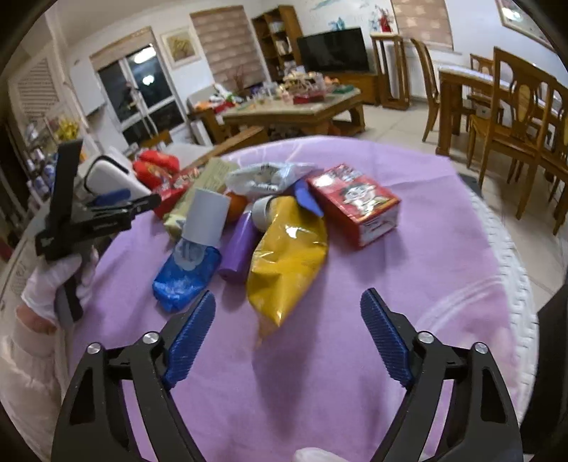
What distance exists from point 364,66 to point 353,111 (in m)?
1.324

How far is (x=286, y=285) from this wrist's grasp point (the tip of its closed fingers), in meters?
0.017

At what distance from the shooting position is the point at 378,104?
2532mm

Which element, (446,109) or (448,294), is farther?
(446,109)

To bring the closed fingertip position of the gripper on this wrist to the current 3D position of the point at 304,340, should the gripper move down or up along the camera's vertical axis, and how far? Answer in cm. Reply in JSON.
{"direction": "down", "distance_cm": 4.1}

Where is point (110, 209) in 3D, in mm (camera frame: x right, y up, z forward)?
(-161, 27, 155)

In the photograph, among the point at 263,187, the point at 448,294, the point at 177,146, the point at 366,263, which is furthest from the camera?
the point at 177,146

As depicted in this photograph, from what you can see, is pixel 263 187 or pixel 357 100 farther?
pixel 357 100

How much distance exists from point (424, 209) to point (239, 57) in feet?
14.330

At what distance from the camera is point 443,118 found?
3.981ft

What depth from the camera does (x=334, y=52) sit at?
2.383m

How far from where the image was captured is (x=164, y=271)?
0.216m

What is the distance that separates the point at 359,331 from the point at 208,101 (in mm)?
3657

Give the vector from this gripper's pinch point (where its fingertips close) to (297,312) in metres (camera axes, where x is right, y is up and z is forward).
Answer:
(0.009, -0.024, 0.042)

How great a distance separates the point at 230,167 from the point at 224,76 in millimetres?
3964

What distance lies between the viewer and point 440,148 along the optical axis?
1.406 metres

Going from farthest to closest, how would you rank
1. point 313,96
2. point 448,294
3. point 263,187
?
point 313,96 → point 263,187 → point 448,294

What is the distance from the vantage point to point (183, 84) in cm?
261.8

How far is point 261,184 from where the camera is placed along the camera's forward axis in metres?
0.228

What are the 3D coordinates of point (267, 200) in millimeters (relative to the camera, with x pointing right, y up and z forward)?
(-17, 37, 212)

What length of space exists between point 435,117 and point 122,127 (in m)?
3.932

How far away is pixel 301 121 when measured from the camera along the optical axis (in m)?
1.559

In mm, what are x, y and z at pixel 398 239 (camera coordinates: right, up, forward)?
(107, -1, 190)

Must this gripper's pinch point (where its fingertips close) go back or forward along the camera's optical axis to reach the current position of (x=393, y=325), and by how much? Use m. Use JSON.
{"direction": "back", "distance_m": 0.050}

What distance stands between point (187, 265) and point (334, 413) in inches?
7.60

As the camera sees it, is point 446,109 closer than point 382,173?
No

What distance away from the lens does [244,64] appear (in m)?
3.081
